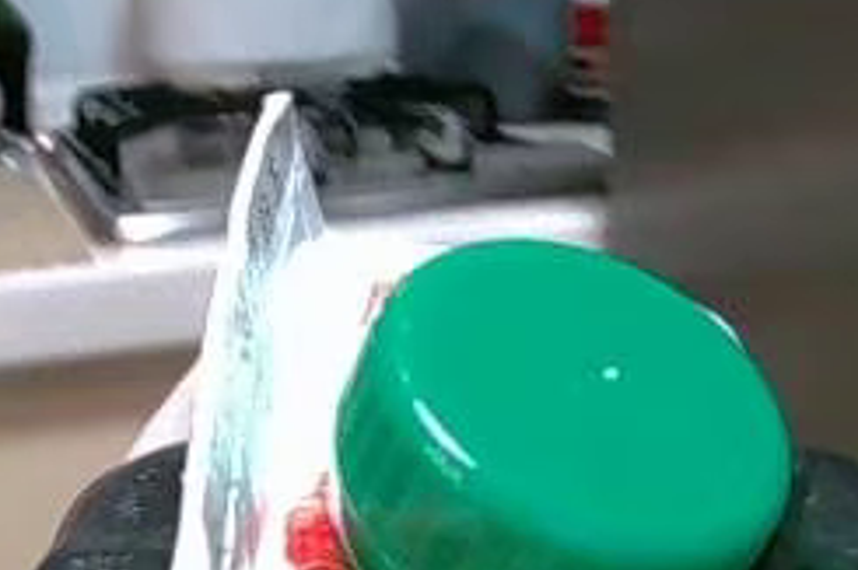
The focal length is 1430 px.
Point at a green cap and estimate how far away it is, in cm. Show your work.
Pixel: (562, 452)
Edge pixels: (359, 372), (748, 565)
Size in the image = sqrt((748 - 359)^2 + (565 - 372)^2) = 434 px
Actual size: about 2.5 cm
Distance from the camera = focal length * actual size / size in the image = 1430 * 2.5 / 434 = 8.2 cm
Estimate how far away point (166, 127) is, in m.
0.847
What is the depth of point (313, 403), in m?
0.095
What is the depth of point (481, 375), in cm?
8.2
